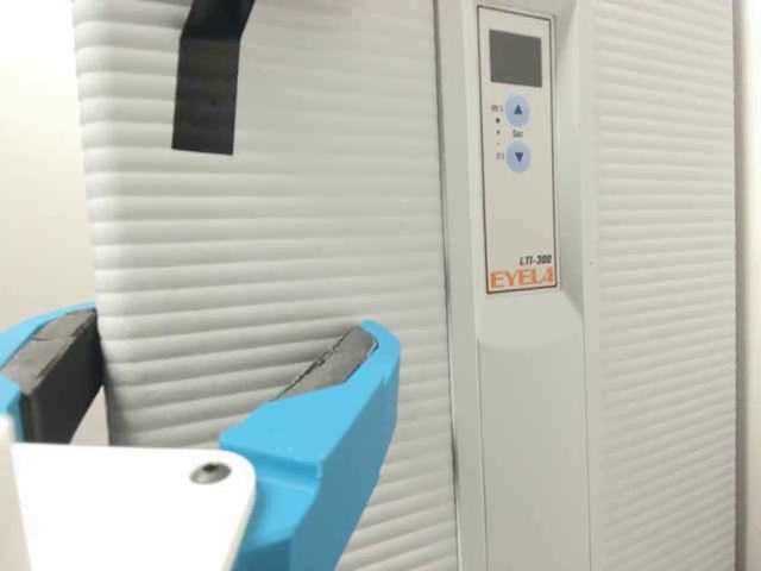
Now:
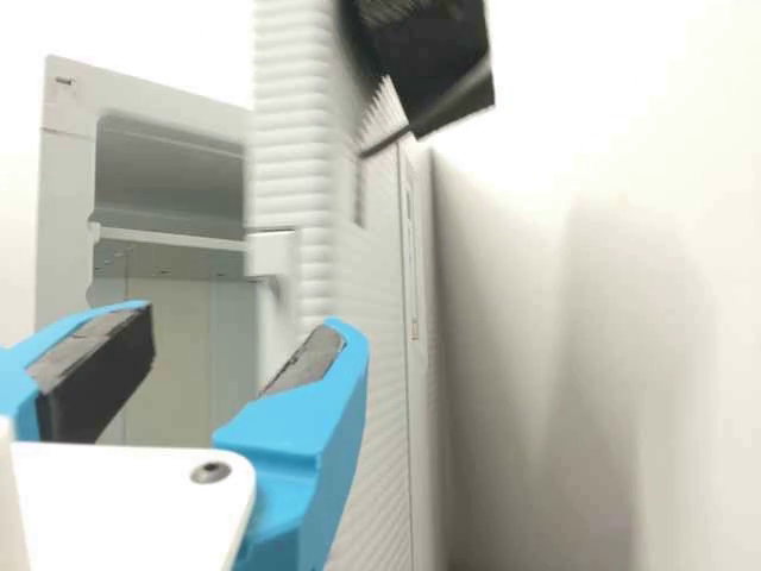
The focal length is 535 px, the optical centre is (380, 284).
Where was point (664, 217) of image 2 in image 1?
out of view
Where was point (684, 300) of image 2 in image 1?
out of view
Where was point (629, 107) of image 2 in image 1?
out of view
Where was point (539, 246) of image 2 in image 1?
out of view
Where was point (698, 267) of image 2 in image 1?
out of view
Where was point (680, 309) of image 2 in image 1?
out of view
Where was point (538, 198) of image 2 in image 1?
out of view
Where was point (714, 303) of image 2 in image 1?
out of view
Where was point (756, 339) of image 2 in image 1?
out of view
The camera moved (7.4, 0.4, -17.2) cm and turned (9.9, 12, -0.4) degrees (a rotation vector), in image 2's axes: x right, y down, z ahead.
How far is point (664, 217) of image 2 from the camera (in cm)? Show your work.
In image 1: out of view, so can't triangulate
Depth by eye ~ 40.5 cm
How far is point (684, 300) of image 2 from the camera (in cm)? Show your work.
In image 1: out of view, so can't triangulate
Depth by eye ~ 39.2 cm
